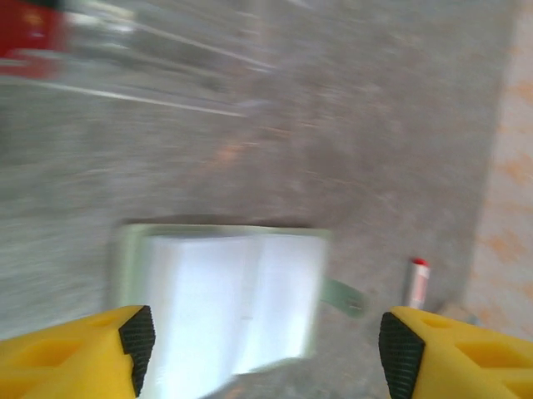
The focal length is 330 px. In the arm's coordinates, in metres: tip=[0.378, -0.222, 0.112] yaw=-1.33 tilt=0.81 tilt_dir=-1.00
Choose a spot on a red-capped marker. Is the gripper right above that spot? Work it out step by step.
Red-capped marker: pixel (416, 283)
Going straight down, the gripper lands at: (130, 242)
Error right in the picture ~ 0.327 m
Error up in the picture ~ -0.133 m
Picture right, in the arm's axes = (cos(yaw), sin(yaw)) = (cos(-1.33), sin(-1.33)) = (0.238, -0.971)
Picture up, in the arm's axes = (-sin(yaw), cos(yaw)) = (0.971, 0.238)
Move = error right * picture right + error up * picture up = 0.327 * (0.238, -0.971) + (-0.133) * (0.971, 0.238) = (-0.051, -0.349) m
Goal = tip + move = (0.378, -0.222) + (-0.051, -0.349) = (0.327, -0.571) m
Distance to move = sqrt((-0.051)**2 + (-0.349)**2) = 0.353 m
Lined up (within 0.02 m)? 0.353 >= 0.02, so no
